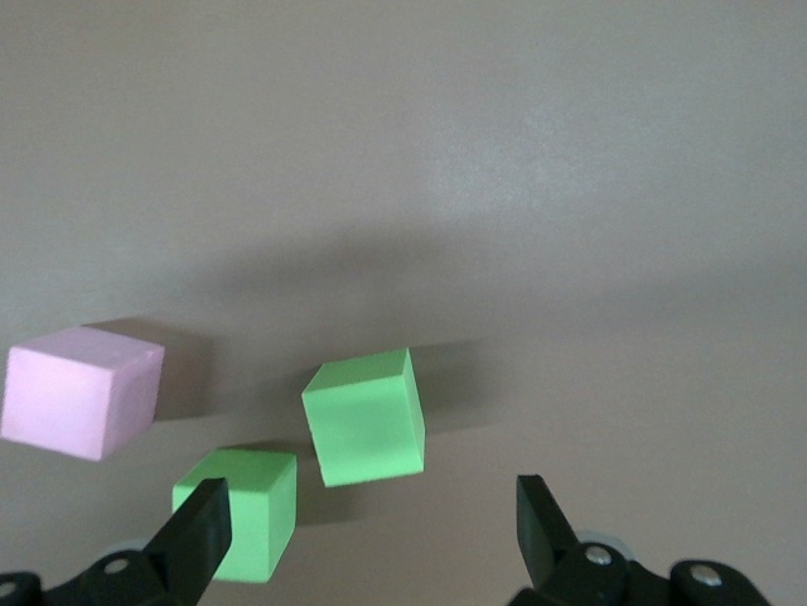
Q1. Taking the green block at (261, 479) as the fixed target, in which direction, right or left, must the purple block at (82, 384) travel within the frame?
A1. right

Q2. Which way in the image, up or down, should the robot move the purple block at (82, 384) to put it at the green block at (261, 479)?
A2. down

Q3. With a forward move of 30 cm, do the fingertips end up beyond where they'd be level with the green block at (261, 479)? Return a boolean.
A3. true

